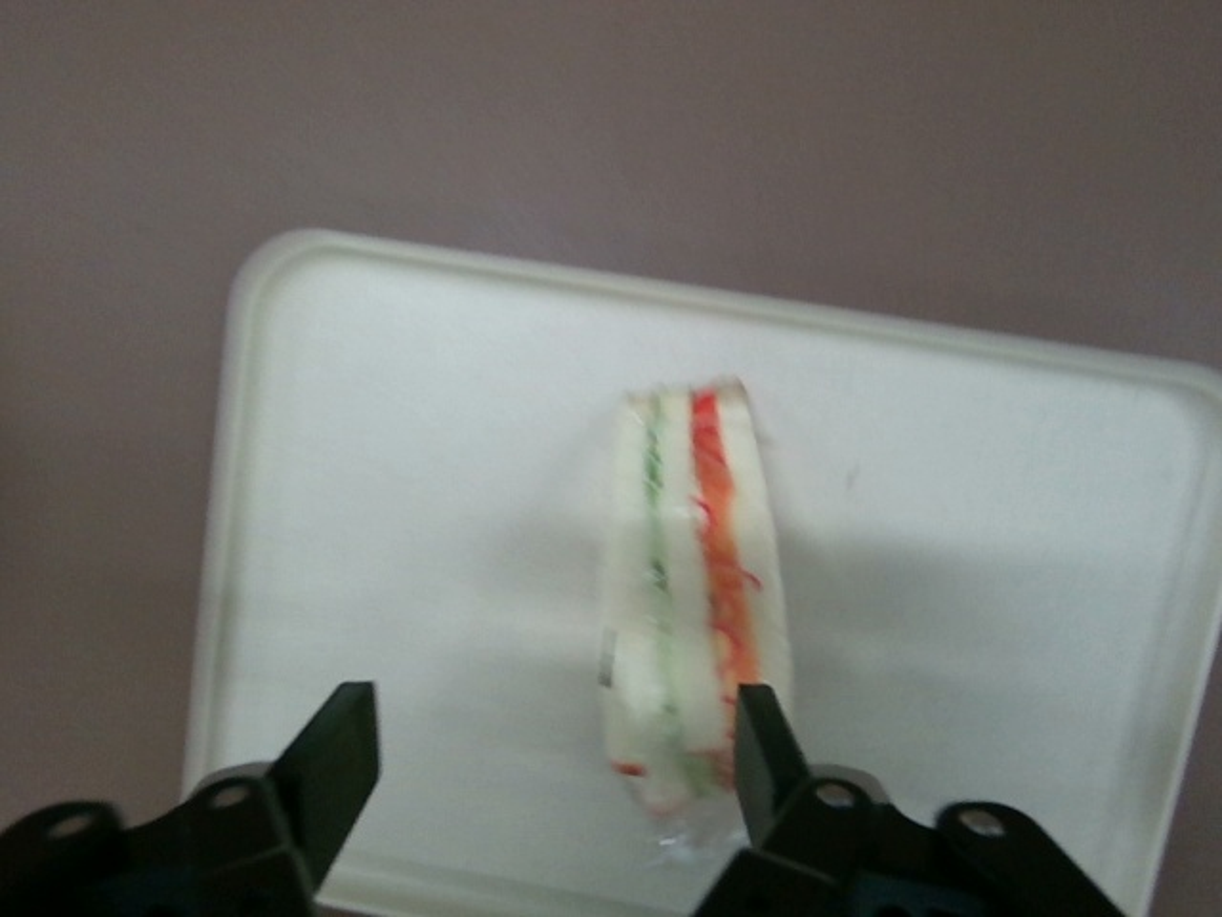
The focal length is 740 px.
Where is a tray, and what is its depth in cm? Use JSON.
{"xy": [421, 478], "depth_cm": 28.7}
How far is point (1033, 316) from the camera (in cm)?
26.6
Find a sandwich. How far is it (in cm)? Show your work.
Location: (692, 575)
Edge pixels: (670, 391), (706, 800)
Span in the image = sqrt((706 - 670)^2 + (800 - 391)^2) = 411 px
True span ≈ 13.9 cm
Distance from the camera = focal length * true span / span in the image = 740 * 13.9 / 411 = 25.0 cm
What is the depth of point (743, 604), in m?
0.238
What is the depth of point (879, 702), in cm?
28.2
